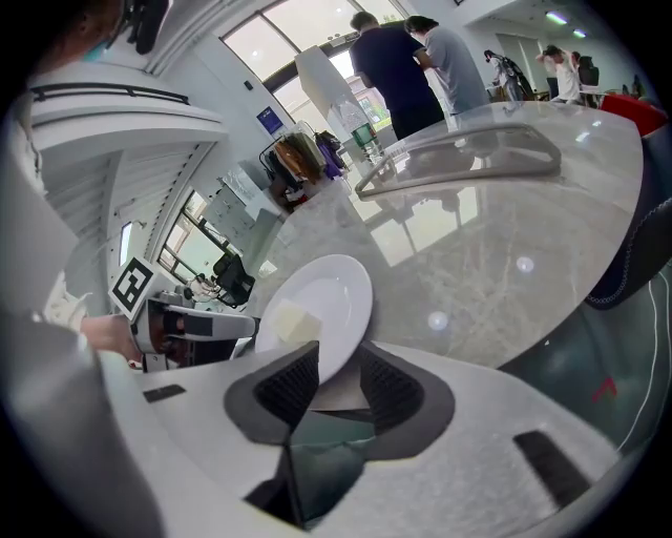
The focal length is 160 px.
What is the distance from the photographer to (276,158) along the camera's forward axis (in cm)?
225.6

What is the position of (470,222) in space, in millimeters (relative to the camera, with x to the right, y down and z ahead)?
(128, -39, 123)

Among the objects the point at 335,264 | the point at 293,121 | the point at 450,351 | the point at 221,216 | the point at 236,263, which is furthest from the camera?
the point at 221,216

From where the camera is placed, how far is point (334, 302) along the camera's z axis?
0.15m

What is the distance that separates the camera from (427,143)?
1.066 ft

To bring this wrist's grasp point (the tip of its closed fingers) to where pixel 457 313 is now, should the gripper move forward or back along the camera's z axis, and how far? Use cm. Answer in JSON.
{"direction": "back", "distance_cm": 1.9}

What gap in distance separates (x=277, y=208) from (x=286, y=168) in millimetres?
700

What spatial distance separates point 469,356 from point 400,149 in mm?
532

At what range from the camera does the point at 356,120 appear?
37.2 cm

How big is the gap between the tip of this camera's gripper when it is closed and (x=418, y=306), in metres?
0.07

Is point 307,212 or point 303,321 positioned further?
point 307,212

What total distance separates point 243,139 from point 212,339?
3.53 m

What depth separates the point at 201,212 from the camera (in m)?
3.10

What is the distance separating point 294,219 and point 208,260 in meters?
4.71

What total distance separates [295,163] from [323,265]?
270.9cm

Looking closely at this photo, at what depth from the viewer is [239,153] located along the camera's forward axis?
235.3 cm

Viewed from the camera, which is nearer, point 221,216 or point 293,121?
point 293,121

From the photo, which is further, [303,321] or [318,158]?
[318,158]

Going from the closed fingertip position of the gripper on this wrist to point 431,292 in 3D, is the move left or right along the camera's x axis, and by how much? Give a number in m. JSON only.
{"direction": "right", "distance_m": 0.078}

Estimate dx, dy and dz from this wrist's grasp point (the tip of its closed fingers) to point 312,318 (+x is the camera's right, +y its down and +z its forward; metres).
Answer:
(-0.016, 0.000, 0.037)

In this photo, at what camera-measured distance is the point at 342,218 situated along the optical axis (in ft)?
0.96

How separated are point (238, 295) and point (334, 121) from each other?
267.6 centimetres

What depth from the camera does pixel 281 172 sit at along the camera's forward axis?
237.6 centimetres

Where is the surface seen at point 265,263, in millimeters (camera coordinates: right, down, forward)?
(-189, 1, 395)

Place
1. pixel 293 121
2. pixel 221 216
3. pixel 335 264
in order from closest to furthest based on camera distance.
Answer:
pixel 335 264 < pixel 293 121 < pixel 221 216

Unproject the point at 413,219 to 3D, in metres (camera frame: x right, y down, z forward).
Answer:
(0.091, -0.052, 0.175)

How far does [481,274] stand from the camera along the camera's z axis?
0.299ft
